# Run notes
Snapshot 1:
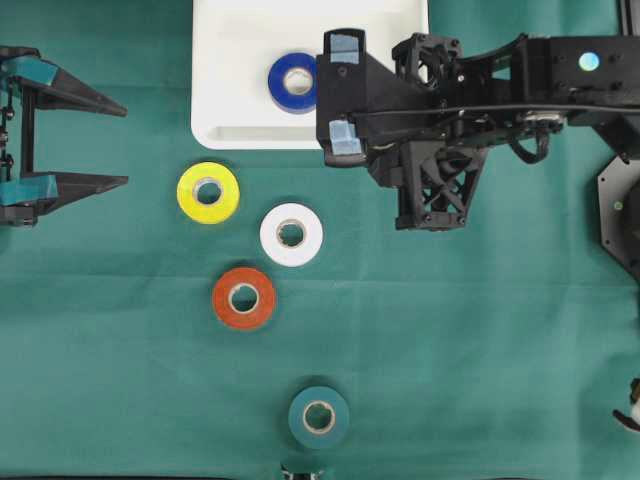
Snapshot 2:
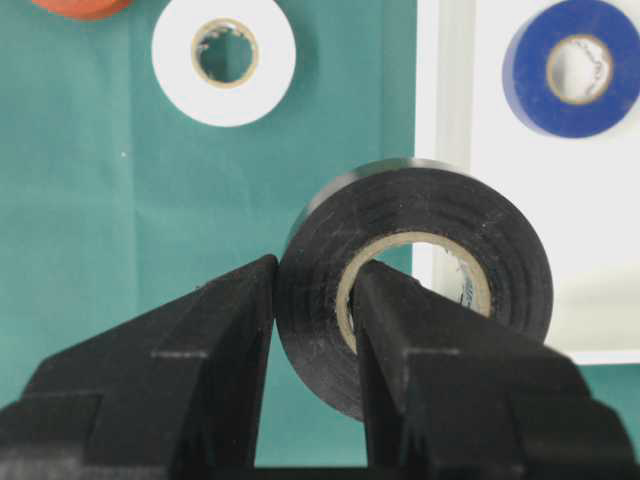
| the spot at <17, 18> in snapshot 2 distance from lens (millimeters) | 346 |
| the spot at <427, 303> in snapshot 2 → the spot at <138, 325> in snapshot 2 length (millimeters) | 48 |
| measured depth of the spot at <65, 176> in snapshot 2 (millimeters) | 367 |
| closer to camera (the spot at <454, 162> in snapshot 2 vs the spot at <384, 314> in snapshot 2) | spot at <384, 314> in snapshot 2 |
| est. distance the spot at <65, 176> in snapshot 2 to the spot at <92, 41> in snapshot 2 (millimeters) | 76 |
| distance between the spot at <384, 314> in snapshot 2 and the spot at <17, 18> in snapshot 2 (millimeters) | 323 |
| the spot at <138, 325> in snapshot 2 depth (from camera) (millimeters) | 101 |
